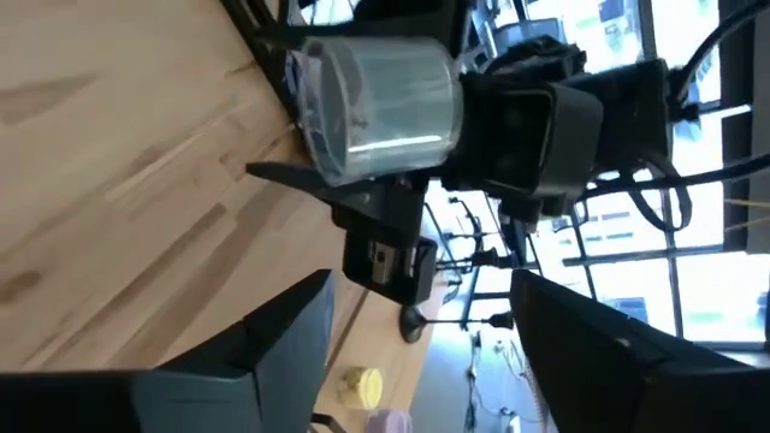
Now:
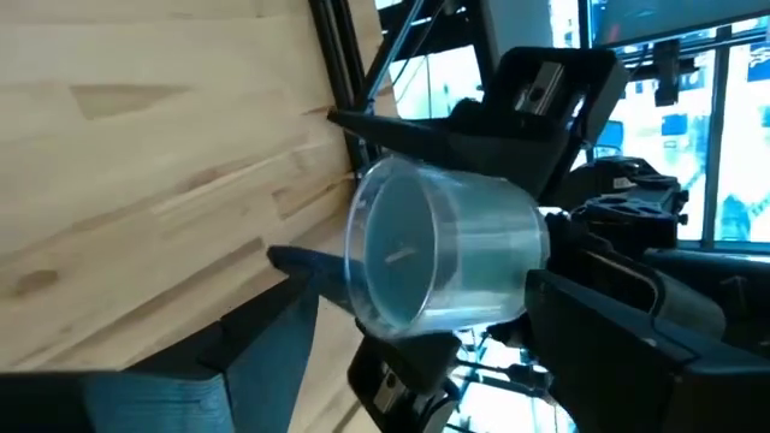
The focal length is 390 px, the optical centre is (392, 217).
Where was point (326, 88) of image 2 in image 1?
[240, 43]
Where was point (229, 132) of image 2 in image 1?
[157, 110]
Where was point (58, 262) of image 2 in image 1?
[35, 262]
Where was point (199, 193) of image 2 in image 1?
[147, 173]
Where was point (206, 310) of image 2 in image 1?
[190, 277]
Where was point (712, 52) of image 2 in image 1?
out of view
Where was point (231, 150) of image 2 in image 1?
[166, 126]
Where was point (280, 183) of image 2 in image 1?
[225, 147]
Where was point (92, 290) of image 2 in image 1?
[76, 280]
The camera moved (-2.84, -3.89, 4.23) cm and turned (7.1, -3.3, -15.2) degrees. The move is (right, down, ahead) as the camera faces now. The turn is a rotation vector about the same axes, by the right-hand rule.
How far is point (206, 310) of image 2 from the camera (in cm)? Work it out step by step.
Match in image 1: (190, 277)
Lens distortion: small
Corrected for the turn = (190, 277) rotated by (-7.1, 3.3, 15.2) degrees = (199, 272)
Shift in y = 272 - 310 = -38 px
Pixels from centre = 272 - 217 = 55 px
Depth = (focal length × move down - pixels from centre × move ahead) / shift = (390 × (-3.89) - 55 × 4.23) / (-38) = (-1517.1 - 232.65) / (-38) = -1749.75 / (-38) = 46.0 cm
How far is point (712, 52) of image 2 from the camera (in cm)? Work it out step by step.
Match in image 1: out of view, so can't triangulate
Estimated depth ≈ 275.8 cm
